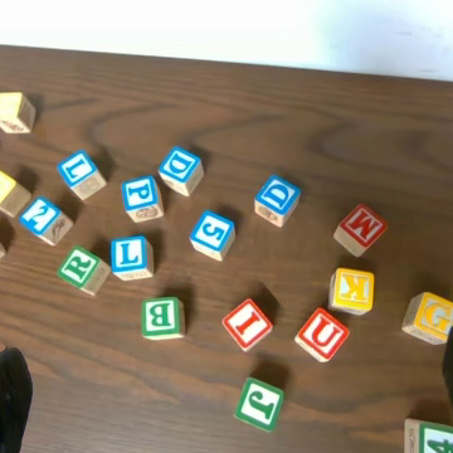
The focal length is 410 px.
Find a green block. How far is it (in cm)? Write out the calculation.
Location: (262, 397)
Opposite edges: (253, 425), (266, 384)
Size in pixels = sqrt((266 - 253)^2 + (425 - 384)^2) = 43 px
Physical size ≈ 3.0 cm
Depth = focal length * physical size / size in pixels = 410 * 3.0 / 43 = 28.6 cm
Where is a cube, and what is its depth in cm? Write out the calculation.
Location: (276, 196)
Opposite edges: (265, 218), (287, 182)
Size in pixels = sqrt((287 - 265)^2 + (218 - 182)^2) = 42 px
Physical size ≈ 3.8 cm
Depth = focal length * physical size / size in pixels = 410 * 3.8 / 42 = 37.1 cm
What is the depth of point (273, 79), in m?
0.44
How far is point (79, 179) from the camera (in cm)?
38.1
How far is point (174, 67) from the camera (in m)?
0.46
